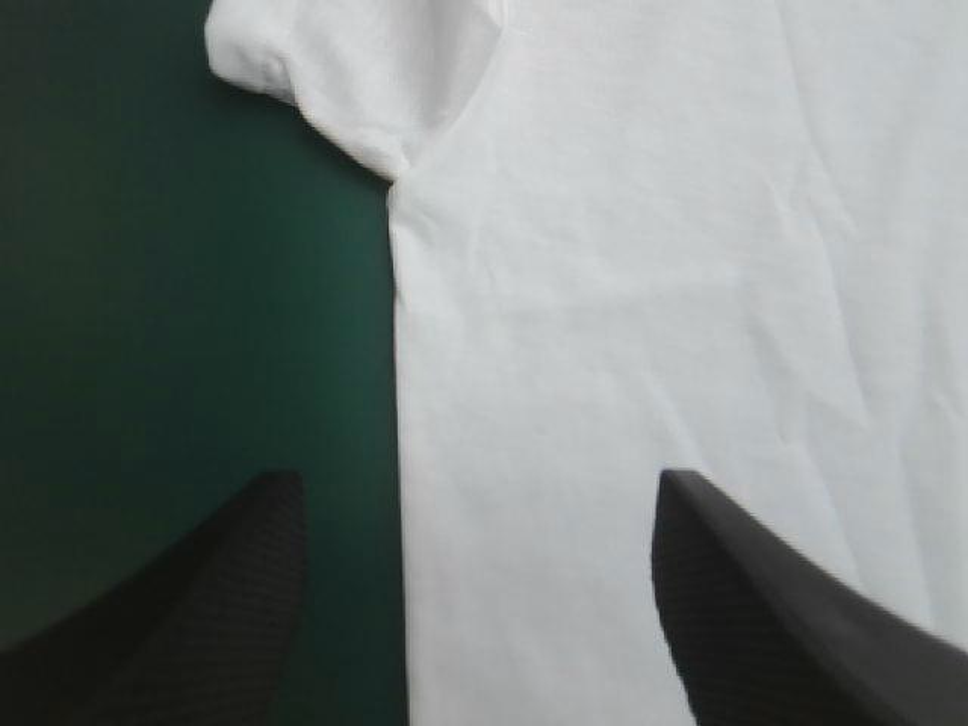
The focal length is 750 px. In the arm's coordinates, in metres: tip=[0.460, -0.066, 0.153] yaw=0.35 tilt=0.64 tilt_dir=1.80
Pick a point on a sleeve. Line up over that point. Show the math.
Sleeve: at (363, 76)
Spot straight below the gripper: (463, 528)
Offset right in the image ≈ -0.026 m
Offset up in the image ≈ 0.124 m
Image right, in the arm's axes = (cos(yaw), sin(yaw)) = (cos(0.35), sin(0.35)) = (0.939, 0.343)
Image up, in the arm's axes = (-sin(yaw), cos(yaw)) = (-0.343, 0.939)
Move = offset right × image right + offset up × image up = -0.026 × (0.939, 0.343) + 0.124 × (-0.343, 0.939) = (-0.067, 0.108) m
New position = tip + move = (0.460, -0.066) + (-0.067, 0.108) = (0.393, 0.042) m
Length of the move = √((-0.067)² + 0.108²) = 0.127 m
Lined up before moving (within 0.02 m)? 0.127 ≥ 0.02, so no
